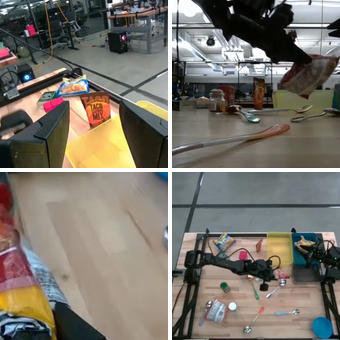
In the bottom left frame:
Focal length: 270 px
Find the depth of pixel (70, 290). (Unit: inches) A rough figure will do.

Roughly 10 in

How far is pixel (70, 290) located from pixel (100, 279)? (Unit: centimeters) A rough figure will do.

Roughly 3 cm

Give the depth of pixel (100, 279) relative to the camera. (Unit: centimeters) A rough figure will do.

Roughly 28 cm

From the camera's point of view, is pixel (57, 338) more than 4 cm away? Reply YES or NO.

YES

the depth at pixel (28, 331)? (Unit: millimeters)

Roughly 78 mm

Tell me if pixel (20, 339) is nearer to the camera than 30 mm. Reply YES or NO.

NO

